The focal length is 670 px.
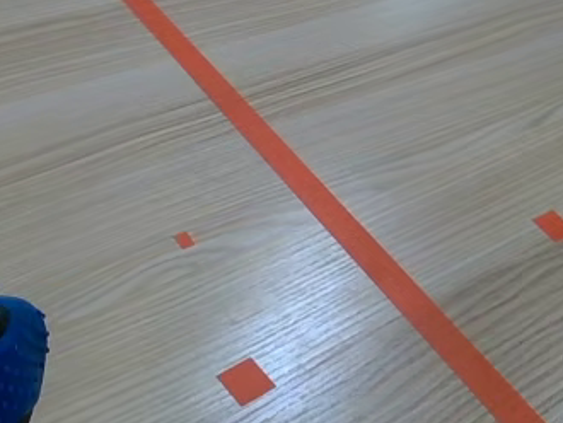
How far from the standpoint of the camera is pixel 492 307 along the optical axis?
335 millimetres

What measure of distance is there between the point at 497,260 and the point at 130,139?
20.9cm

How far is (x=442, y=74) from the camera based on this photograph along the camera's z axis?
0.454 metres

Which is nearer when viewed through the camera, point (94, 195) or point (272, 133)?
point (94, 195)

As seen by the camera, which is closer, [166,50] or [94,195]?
[94,195]

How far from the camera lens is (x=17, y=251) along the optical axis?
318 mm

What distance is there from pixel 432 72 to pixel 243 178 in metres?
0.162

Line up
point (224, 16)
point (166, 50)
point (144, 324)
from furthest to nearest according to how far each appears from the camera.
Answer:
point (224, 16)
point (166, 50)
point (144, 324)

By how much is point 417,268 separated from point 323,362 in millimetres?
77

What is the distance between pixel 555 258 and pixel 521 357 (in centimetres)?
7.0

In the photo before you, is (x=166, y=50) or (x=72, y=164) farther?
(x=166, y=50)

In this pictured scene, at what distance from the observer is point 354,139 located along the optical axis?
15.85 inches

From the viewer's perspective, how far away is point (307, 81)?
0.431m

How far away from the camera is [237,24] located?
46.0cm

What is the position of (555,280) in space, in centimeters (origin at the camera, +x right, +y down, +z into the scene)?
(14.2, 3.6, 35.3)

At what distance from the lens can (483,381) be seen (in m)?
0.307

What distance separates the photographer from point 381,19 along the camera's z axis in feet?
1.593

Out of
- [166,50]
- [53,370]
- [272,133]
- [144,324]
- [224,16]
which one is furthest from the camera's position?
[224,16]

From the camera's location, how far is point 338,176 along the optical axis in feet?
1.250

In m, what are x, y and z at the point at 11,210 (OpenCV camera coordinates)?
(-0.136, 0.000, 0.334)

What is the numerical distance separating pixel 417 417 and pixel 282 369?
0.063m

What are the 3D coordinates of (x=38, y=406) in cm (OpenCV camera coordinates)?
(-10.1, 8.1, 26.7)

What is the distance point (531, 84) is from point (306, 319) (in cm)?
24.8
